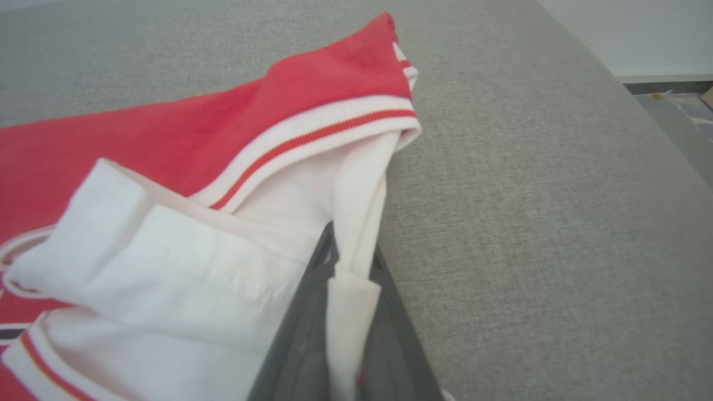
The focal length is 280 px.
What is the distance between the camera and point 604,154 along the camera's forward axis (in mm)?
142

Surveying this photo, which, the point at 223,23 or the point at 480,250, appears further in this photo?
the point at 223,23

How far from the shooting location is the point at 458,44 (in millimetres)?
187

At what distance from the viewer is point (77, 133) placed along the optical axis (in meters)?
0.14

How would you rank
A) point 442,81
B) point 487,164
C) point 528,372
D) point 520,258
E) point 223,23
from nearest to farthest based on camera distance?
point 528,372 < point 520,258 < point 487,164 < point 442,81 < point 223,23

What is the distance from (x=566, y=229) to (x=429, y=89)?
4.12 inches

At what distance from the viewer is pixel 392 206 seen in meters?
0.12

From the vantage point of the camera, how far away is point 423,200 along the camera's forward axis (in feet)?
0.41

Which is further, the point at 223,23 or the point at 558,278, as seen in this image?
the point at 223,23

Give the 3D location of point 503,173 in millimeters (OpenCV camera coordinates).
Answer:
(72, -23, 134)

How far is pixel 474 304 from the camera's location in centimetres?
10.6

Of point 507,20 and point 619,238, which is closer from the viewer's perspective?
point 619,238

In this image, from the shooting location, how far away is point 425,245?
0.383ft

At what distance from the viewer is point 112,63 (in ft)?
0.57

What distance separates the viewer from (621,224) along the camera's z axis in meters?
0.12

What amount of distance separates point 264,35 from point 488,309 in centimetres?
21.7

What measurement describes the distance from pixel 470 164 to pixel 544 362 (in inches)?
3.55

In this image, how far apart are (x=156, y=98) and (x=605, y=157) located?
252 mm

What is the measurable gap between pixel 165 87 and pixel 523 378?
9.02 inches

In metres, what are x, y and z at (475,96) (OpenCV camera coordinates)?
(0.070, -0.074, 0.160)

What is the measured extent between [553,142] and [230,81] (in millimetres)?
187

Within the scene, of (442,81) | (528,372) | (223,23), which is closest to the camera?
(528,372)

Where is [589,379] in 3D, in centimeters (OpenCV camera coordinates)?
(8.2, 5.6, 9.2)
